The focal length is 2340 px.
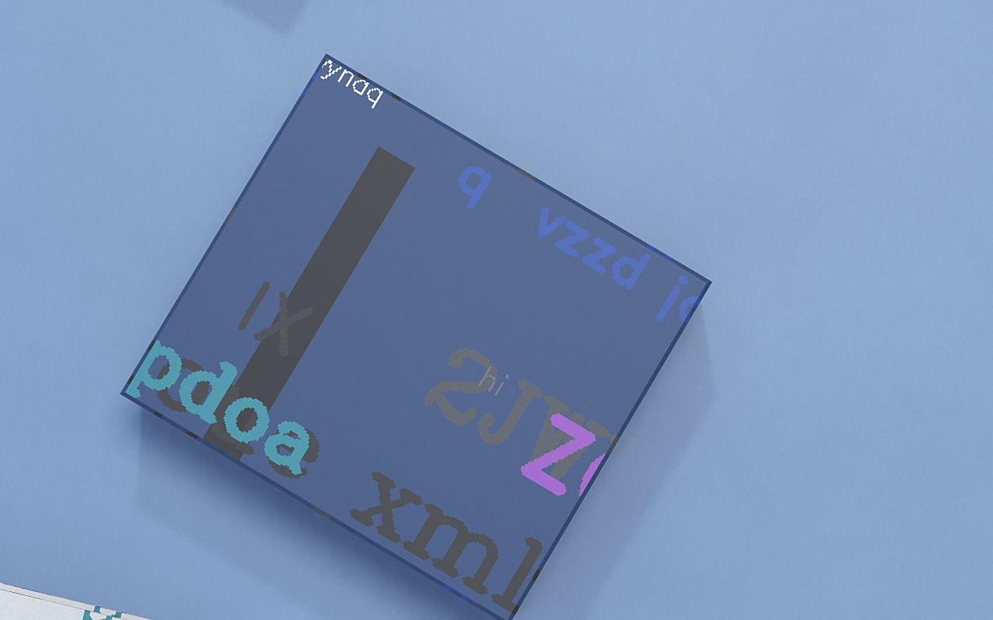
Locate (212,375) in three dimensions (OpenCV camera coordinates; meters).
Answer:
(-0.052, 0.012, 0.427)

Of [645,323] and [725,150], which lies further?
[725,150]

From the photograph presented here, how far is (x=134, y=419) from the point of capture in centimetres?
45.5

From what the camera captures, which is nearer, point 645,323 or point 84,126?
point 645,323

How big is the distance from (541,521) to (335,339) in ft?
0.165

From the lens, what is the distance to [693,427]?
455 millimetres

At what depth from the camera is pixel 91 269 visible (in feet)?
1.498

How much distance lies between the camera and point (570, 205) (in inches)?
16.89

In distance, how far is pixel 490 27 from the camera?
459mm

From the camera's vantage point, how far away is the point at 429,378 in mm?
427

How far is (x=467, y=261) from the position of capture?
42.8 centimetres

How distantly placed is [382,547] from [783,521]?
0.266 ft

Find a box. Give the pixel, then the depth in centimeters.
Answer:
(416, 339), 42.8 centimeters

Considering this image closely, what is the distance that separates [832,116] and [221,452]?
13.6 centimetres

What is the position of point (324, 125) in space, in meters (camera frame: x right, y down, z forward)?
(-0.032, -0.034, 0.430)

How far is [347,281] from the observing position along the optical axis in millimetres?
428

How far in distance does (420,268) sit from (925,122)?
10.6cm
